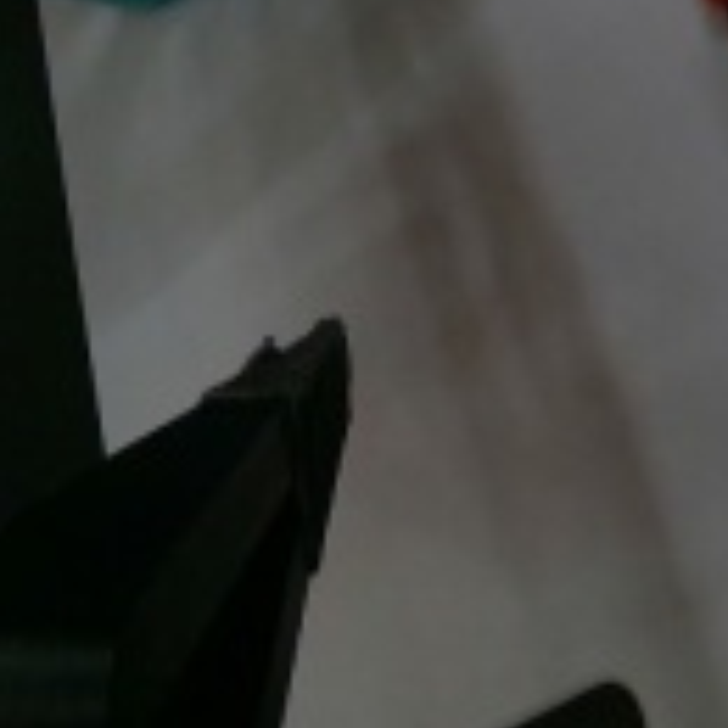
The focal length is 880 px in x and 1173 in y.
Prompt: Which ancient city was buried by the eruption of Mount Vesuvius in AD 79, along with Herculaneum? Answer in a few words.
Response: The Roman city of Pompeii

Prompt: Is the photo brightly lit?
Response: No, it's quite dark.

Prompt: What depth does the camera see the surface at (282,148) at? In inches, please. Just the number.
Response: 14.6

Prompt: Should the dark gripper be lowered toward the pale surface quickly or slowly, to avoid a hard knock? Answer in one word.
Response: Slowly

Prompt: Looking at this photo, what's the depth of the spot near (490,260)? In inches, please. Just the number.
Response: 12.5

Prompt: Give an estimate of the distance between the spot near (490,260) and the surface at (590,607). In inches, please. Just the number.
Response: 3.8

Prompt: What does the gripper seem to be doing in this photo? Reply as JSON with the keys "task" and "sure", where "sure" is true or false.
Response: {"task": "holding its open jaws over a pale surface, with no object clearly being gripped", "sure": false}

